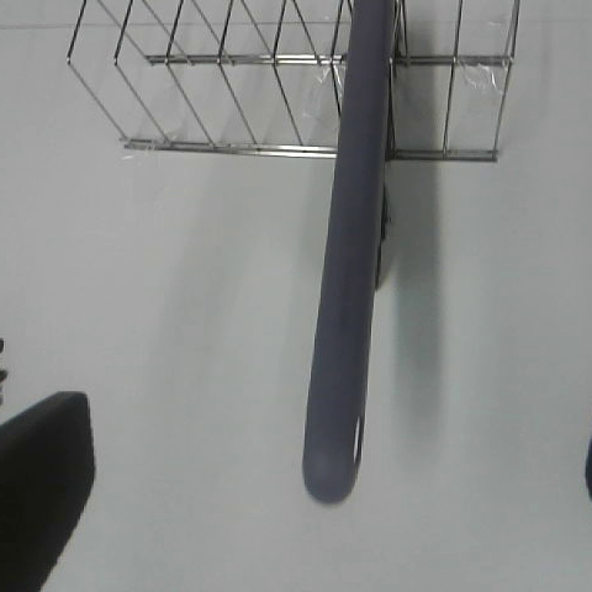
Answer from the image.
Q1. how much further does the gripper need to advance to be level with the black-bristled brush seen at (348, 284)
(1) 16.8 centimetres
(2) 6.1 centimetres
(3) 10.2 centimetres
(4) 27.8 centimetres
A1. 1

